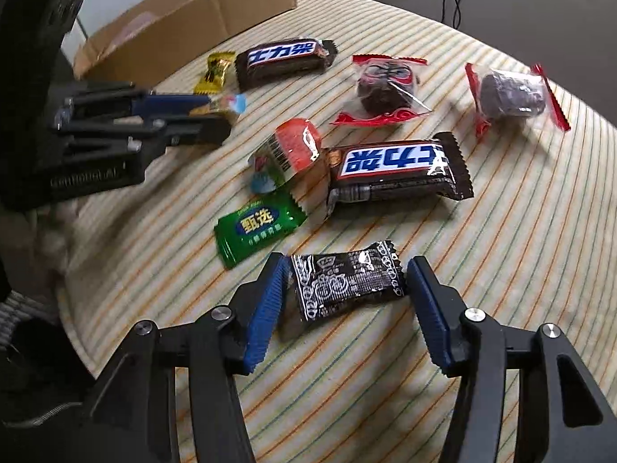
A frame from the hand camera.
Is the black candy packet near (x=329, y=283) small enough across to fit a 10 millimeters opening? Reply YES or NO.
NO.

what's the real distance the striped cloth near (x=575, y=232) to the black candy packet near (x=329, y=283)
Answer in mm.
149 millimeters.

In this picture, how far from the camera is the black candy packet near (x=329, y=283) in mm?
111 millimeters.

